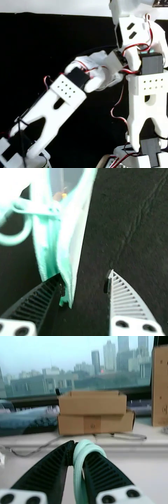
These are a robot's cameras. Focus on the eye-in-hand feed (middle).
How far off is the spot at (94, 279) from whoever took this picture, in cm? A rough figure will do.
27 cm.
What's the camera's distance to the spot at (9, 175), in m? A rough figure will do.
0.39 m.
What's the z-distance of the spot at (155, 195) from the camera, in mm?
295 mm.
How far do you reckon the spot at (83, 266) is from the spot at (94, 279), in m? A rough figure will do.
0.03 m.
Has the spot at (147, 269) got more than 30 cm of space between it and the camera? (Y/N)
N.
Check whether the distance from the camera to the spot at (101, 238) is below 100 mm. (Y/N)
N.
